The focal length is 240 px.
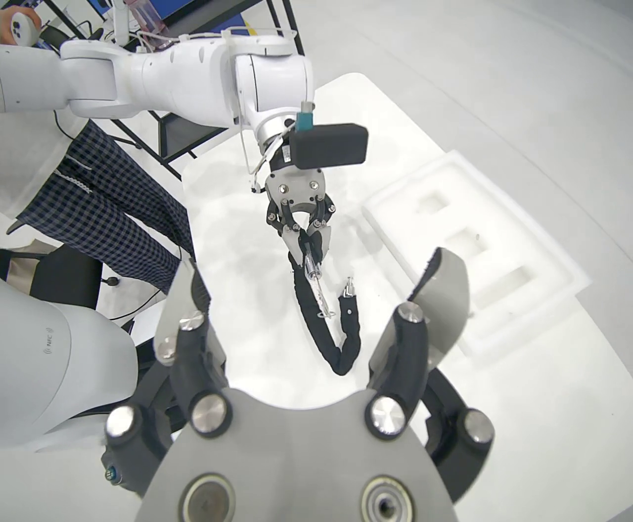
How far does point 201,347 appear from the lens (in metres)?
0.07

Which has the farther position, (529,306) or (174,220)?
(174,220)

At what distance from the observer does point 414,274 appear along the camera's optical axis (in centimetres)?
38.4

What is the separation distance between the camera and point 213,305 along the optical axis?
50.3 centimetres

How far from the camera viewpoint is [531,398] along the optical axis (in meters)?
0.31

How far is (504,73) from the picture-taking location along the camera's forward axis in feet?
3.98

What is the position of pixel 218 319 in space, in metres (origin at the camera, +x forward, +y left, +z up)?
(0.488, 0.189, -0.144)

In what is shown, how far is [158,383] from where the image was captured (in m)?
0.07

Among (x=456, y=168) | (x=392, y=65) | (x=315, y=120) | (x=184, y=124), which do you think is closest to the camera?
(x=456, y=168)

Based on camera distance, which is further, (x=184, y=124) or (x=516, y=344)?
(x=184, y=124)

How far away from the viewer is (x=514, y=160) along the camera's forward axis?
103.2 centimetres

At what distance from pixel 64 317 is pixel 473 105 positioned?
176.8cm

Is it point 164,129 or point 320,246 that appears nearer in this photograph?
point 320,246

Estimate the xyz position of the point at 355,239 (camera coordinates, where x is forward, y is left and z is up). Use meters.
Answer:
(0.472, -0.090, 0.020)

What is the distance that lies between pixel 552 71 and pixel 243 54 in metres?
1.83

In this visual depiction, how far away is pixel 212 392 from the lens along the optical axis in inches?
2.39

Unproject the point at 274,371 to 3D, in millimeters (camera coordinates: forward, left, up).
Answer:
(420, 64, -220)

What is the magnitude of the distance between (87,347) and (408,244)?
22.32 inches

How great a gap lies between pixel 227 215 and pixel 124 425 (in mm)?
560

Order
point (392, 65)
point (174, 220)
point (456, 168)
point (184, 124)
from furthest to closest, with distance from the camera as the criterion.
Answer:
point (392, 65) → point (184, 124) → point (174, 220) → point (456, 168)

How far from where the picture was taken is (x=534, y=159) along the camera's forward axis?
1.00 meters

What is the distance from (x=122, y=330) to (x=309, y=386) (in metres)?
0.42

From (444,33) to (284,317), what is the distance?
2.10 m
